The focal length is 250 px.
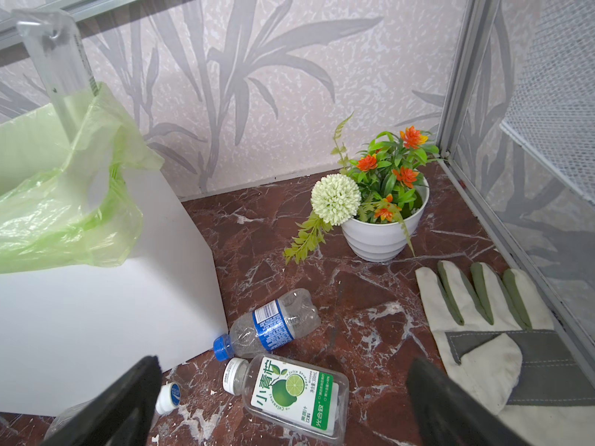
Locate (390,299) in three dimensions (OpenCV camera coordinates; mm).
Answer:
(139, 108, 390)

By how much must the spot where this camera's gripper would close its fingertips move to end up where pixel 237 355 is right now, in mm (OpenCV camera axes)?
(-77, 124, 253)

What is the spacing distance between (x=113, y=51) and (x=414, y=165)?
0.549m

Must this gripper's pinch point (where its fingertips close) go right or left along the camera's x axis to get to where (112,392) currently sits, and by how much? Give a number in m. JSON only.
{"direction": "left", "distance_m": 0.047}

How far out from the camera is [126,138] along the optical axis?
0.838 ft

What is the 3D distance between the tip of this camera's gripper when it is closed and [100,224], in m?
0.173

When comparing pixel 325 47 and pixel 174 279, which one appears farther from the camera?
pixel 325 47

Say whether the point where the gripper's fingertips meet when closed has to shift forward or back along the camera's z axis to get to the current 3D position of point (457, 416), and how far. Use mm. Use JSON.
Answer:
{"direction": "back", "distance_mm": 23}

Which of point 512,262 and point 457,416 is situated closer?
point 457,416

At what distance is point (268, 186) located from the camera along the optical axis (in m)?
0.611

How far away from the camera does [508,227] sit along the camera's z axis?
1.573 ft

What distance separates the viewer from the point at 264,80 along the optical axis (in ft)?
1.646

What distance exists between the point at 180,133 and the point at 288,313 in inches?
18.01

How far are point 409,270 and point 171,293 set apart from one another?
35.0 centimetres

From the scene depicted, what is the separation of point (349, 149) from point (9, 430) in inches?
31.18

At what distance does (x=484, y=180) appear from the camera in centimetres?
52.3

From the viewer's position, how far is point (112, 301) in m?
0.238

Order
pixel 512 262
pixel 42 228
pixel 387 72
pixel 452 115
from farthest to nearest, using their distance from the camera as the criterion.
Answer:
pixel 452 115, pixel 387 72, pixel 512 262, pixel 42 228

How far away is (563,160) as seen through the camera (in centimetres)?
23.0

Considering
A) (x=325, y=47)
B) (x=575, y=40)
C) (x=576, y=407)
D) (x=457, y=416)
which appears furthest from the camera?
(x=325, y=47)

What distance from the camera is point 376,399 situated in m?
0.316

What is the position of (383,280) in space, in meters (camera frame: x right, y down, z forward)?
(0.135, 0.087, 0.410)

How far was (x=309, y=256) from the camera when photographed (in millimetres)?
465

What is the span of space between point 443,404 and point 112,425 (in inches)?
3.70

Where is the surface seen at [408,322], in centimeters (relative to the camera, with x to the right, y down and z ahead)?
(15.5, 13.2, 36.6)

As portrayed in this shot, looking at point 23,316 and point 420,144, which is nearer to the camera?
point 23,316

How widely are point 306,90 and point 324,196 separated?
0.299m
